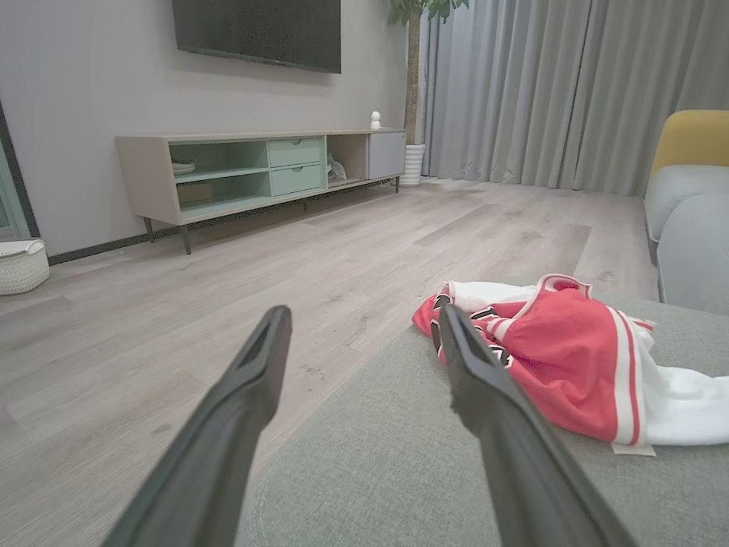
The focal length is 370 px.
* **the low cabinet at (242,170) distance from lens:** 193 cm
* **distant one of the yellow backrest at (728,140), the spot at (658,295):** The yellow backrest at (728,140)
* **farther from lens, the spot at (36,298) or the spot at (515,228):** The spot at (515,228)
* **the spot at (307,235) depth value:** 203 cm
